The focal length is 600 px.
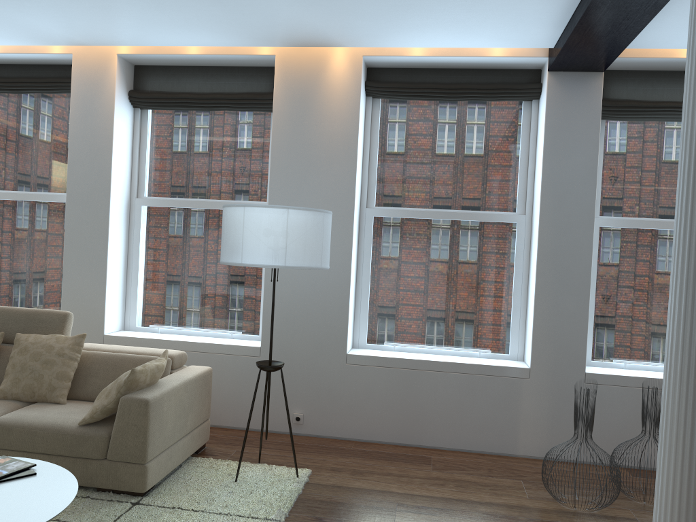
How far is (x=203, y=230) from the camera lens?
17.2 ft

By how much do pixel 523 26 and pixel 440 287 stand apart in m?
2.06

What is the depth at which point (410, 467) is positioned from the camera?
13.8ft

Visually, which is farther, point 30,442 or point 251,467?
point 251,467

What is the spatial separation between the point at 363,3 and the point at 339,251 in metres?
1.84

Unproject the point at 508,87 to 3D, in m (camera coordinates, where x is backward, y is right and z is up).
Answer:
(-4.72, 1.25, 1.36)

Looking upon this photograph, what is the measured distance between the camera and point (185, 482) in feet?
12.1

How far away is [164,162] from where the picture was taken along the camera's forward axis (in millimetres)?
5311

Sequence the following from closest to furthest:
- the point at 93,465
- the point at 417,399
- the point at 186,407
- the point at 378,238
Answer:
1. the point at 93,465
2. the point at 186,407
3. the point at 417,399
4. the point at 378,238

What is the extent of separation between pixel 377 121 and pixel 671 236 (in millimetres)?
2492

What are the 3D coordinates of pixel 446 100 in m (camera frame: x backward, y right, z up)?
(-4.88, 0.80, 1.30)

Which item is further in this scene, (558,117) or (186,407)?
(558,117)

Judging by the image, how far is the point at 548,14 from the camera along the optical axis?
3701mm

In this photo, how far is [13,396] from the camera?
3.93 metres

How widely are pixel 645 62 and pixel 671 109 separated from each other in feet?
1.32

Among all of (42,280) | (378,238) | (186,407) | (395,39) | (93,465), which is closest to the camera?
(93,465)

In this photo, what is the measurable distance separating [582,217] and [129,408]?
11.0 ft

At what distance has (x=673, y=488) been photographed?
7.04 feet

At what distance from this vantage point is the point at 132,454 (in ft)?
11.2

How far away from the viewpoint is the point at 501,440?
179 inches

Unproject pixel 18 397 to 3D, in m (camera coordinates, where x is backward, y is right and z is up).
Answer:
(-3.92, -2.15, -0.89)

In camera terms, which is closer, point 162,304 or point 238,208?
point 238,208

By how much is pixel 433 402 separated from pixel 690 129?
117 inches
